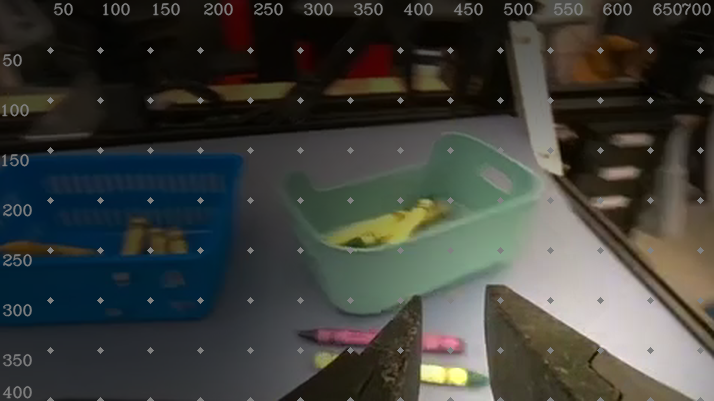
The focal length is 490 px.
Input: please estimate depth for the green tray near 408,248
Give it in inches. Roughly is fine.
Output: 10
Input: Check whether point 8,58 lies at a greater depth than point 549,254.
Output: Yes
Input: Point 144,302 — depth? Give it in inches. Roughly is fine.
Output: 11
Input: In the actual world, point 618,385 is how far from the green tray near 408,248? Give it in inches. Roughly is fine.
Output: 8
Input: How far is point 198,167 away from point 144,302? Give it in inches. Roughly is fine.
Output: 4
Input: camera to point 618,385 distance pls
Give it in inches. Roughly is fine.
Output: 2
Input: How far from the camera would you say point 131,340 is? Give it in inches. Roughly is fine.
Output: 11
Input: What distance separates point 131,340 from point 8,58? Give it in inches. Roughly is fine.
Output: 103
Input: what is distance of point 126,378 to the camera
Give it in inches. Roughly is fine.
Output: 10
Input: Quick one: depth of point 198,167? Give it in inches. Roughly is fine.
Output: 13
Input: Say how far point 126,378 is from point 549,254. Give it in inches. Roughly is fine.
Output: 11
